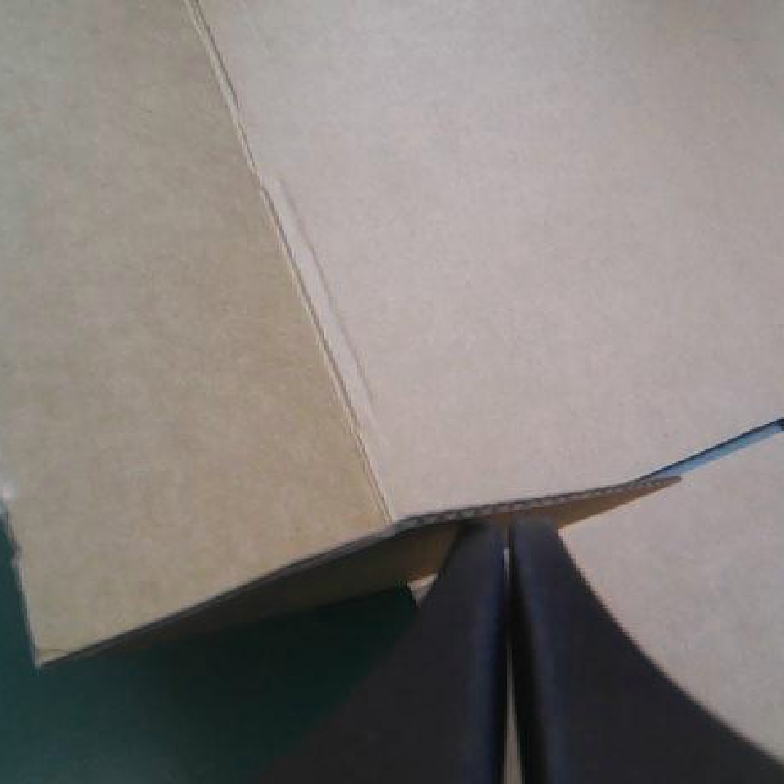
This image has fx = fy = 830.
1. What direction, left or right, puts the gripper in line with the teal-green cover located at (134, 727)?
left
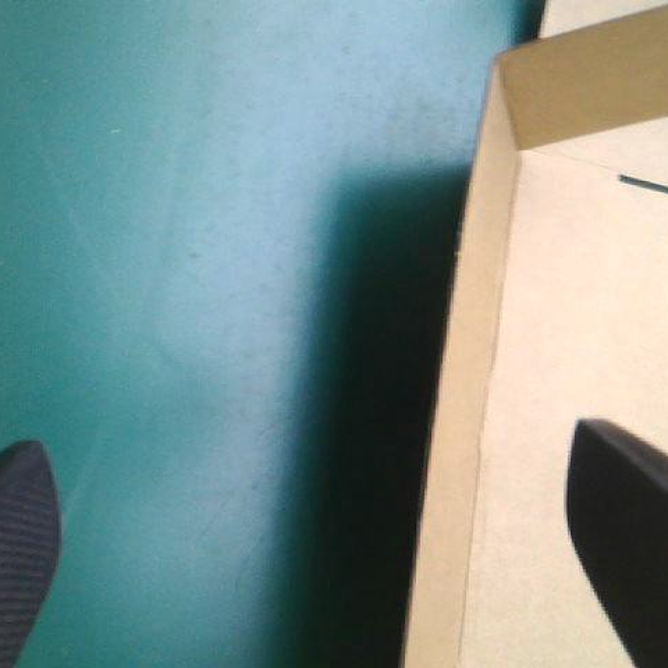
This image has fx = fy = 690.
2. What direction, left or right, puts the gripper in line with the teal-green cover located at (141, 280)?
left
